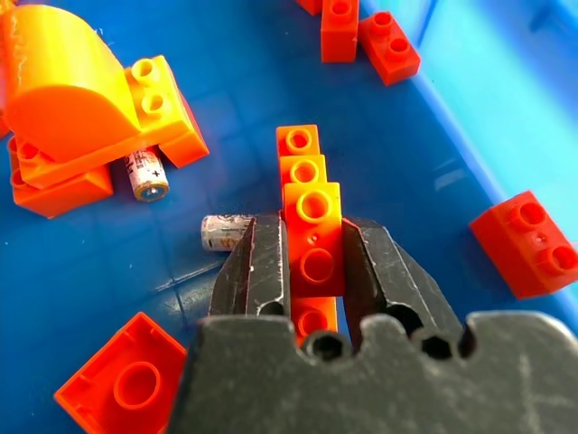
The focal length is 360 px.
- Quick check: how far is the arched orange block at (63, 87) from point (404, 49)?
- roughly 13.0 centimeters
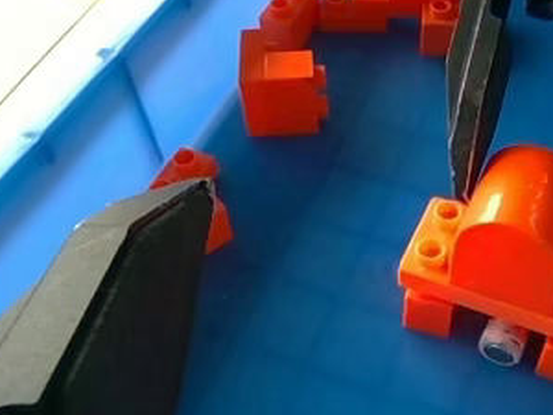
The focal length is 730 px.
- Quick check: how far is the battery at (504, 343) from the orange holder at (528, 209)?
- roughly 5.2 centimeters
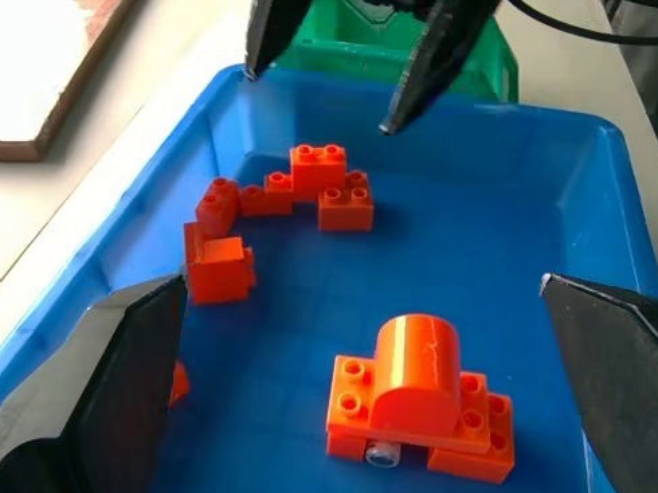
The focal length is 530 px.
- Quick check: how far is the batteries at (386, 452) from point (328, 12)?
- roughly 32.5 centimeters
